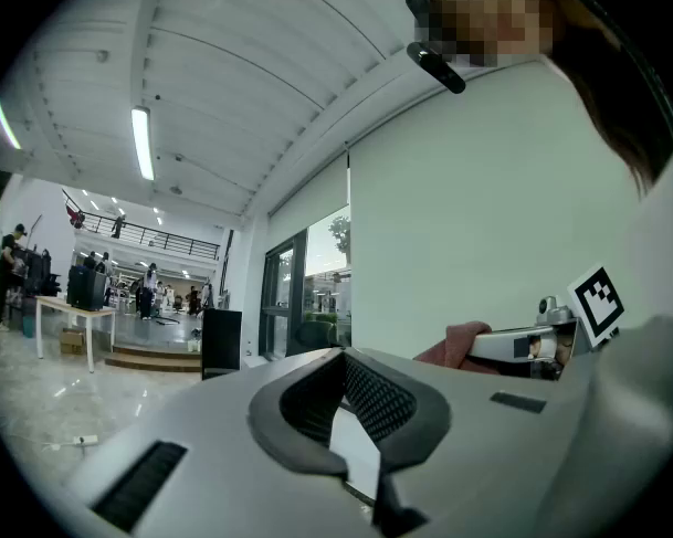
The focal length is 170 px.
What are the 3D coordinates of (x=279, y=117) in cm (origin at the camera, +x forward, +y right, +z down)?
(137.9, -62.8, -162.7)

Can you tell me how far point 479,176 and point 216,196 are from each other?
3662mm

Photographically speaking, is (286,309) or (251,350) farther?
(251,350)

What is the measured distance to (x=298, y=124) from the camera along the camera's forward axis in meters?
1.48

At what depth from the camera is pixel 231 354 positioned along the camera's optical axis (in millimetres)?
1521

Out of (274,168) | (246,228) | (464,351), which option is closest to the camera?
(464,351)

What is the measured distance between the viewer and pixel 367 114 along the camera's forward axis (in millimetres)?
1117

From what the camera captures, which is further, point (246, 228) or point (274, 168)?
point (246, 228)

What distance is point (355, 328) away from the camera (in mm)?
1007

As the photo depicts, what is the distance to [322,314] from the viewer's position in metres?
1.48

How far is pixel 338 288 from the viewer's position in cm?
135.9

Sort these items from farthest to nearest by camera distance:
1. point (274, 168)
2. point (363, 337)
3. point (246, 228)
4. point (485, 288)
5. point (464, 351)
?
point (246, 228) > point (274, 168) > point (363, 337) > point (485, 288) > point (464, 351)

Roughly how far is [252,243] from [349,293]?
2003 mm

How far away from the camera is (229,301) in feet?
10.02

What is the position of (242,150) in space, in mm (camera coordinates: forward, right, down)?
(1753, -1236, -1543)

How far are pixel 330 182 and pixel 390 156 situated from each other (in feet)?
2.15

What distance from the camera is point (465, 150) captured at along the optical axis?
2.075ft

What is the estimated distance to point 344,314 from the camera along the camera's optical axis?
1.27 metres

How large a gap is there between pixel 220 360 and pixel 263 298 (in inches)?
43.22

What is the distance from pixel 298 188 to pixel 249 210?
54.84 inches

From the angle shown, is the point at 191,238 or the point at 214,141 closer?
the point at 214,141

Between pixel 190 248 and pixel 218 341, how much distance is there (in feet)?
14.20

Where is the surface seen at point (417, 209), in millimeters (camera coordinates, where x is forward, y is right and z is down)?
(824, 437, -325)
